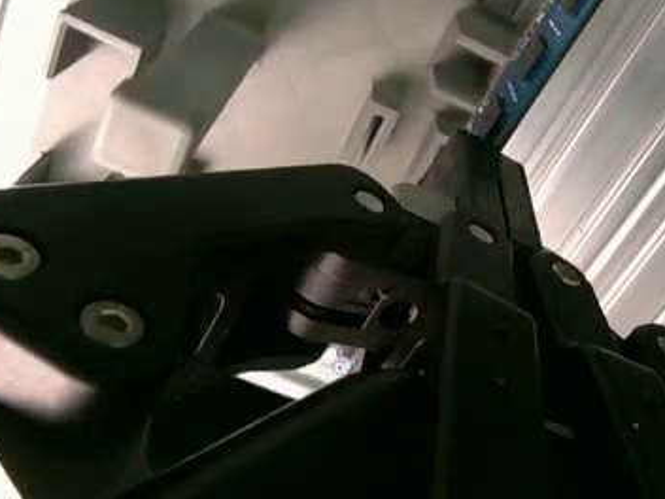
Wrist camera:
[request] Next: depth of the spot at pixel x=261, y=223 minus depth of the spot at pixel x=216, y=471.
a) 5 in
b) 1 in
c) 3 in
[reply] b) 1 in
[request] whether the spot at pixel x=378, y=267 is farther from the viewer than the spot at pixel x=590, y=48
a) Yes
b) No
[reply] b) No
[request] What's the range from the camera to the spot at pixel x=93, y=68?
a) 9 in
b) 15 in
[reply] b) 15 in
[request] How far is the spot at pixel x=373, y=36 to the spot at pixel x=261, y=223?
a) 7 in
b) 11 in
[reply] b) 11 in
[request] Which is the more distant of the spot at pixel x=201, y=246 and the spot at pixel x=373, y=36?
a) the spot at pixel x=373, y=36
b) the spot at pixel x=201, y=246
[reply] a) the spot at pixel x=373, y=36
